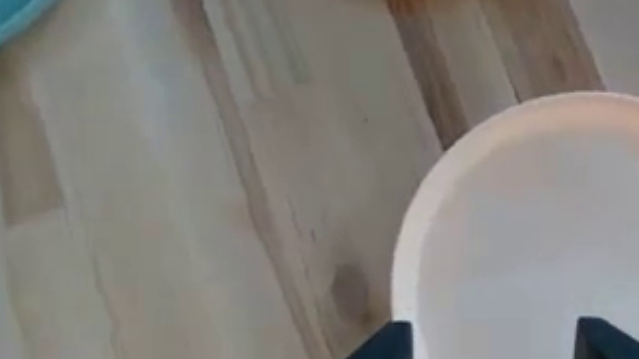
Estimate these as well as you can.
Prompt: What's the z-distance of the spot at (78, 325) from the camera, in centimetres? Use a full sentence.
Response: The range from the camera to the spot at (78, 325) is 35.1 cm.

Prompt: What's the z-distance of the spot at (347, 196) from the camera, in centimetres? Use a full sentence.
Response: The range from the camera to the spot at (347, 196) is 34.5 cm.

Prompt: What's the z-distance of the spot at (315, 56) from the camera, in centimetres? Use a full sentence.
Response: The range from the camera to the spot at (315, 56) is 36.2 cm.

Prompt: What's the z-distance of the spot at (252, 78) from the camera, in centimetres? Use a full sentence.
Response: The range from the camera to the spot at (252, 78) is 36.5 cm.

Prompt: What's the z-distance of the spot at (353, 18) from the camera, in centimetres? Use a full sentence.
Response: The range from the camera to the spot at (353, 18) is 36.4 cm.

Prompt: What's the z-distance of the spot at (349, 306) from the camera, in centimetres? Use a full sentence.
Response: The range from the camera to the spot at (349, 306) is 33.4 cm.

